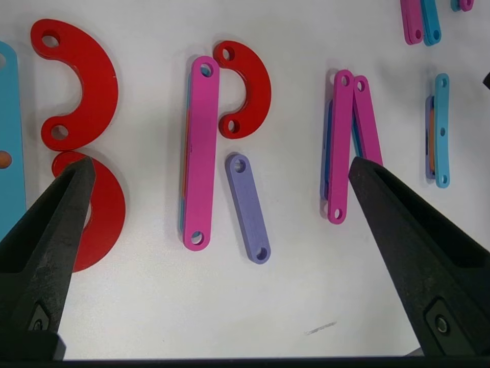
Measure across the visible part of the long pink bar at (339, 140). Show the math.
Physical size ≈ 12.9 cm
Endpoints: (335, 223), (344, 70)
Size in pixels = √((344 - 335)² + (223 - 70)²) = 153 px
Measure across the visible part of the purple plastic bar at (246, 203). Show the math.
Physical size ≈ 8.8 cm
Endpoints: (234, 154), (262, 263)
Size in pixels = √((262 - 234)² + (263 - 154)²) = 113 px
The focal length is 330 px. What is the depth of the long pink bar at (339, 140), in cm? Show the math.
Distance = focal length × physical size / size in pixels = 330 × 12.9 / 153 = 27.8 cm
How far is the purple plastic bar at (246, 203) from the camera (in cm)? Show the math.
Distance = focal length × physical size / size in pixels = 330 × 8.8 / 113 = 25.7 cm
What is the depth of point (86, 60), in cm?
18.9
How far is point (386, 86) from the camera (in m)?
0.316
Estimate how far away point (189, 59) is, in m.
0.225
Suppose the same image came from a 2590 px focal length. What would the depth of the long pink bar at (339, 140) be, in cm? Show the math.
Distance = focal length × physical size / size in pixels = 2590 × 12.9 / 153 = 218.4 cm
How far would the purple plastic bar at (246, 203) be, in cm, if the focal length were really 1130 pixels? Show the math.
Distance = focal length × physical size / size in pixels = 1130 × 8.8 / 113 = 88.0 cm
